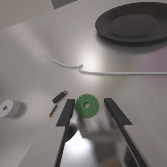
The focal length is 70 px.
From the hand camera's perspective, the plate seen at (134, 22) is offset from the gripper centerline by 0.211 metres up.
The forward offset of the plate from the gripper's fingertips along the gripper's pointing direction is 0.176 metres.
Measured against the claw, the plate lies right.
